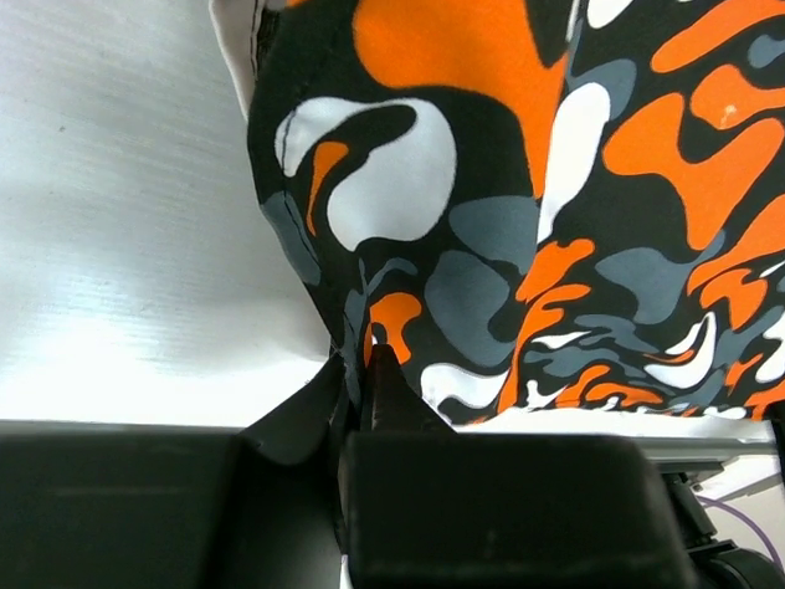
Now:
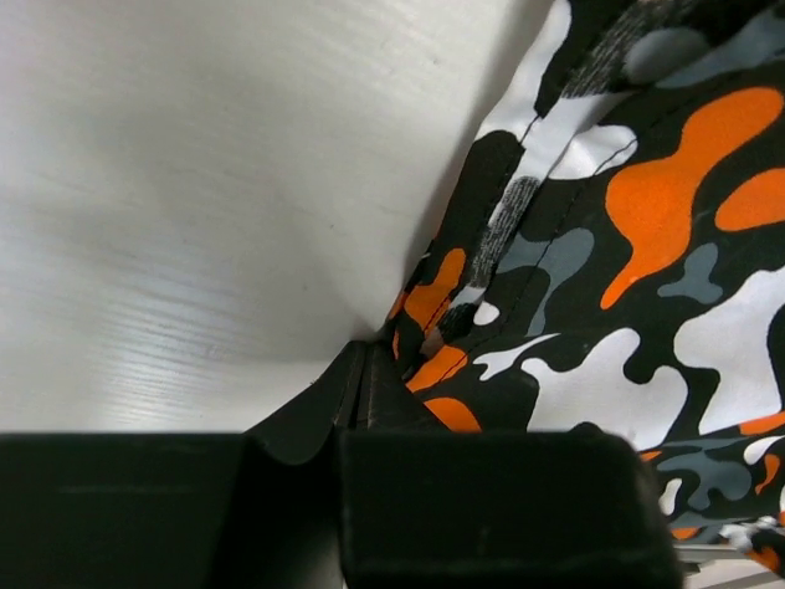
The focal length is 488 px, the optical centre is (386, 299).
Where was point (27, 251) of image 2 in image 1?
out of view
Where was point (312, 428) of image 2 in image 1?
on the gripper
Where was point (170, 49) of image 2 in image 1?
out of view
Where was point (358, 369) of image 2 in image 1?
on the gripper
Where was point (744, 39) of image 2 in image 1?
out of view
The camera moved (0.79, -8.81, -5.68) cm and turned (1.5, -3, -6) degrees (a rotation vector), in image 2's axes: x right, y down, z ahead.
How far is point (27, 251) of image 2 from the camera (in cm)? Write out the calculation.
Same point in image 1: out of view, so can't triangulate
Depth by eye ≈ 9.9 cm
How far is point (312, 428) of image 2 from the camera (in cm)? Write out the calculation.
Same point in image 1: it moves with the camera, so can't triangulate
Depth by eye ≈ 8.1 cm
